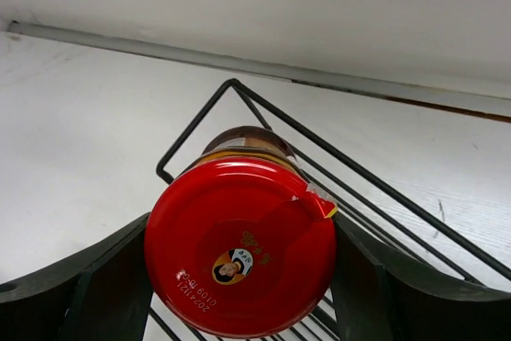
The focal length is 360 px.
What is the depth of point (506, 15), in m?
0.310
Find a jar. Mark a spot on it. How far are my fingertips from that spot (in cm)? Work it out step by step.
Where the fingertips would meet: at (243, 218), depth: about 14.9 cm
Jar: at (240, 243), depth: about 11.1 cm
Forward = object depth - fingertip depth = 11.1 - 14.9 = -3.8 cm
Right of the fingertips: about 0.1 cm
Down from the fingertips: about 0.3 cm
Straight-line distance = sqrt(forward^2 + right^2 + down^2) = sqrt((-3.8)^2 + 0.1^2 + 0.3^2) = 3.8 cm
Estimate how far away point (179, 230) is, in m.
0.111
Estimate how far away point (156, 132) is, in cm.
55.2
